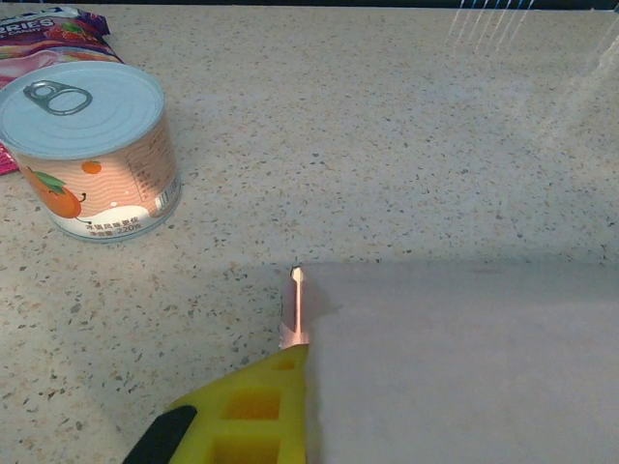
In three-dimensional space, how far apart are the spot at pixel (293, 223) and the orange can seen at (93, 145) in centimeters?
The distance is about 11.0 cm.

What's the z-distance of the orange can seen at (93, 145) from the camera in centimeters?
It's about 16.4 cm away.

I want to know how far the spot at pixel (293, 223) is from the camera. Answer in centimeters.
It's roughly 22.5 cm from the lens.

distance from the spot at pixel (618, 198) to the spot at pixel (479, 229) in centimeters?
They're about 12.4 cm apart.

Q: distance between the spot at pixel (345, 160) and the spot at pixel (561, 124) in centimeters?
They're about 21.0 cm apart.

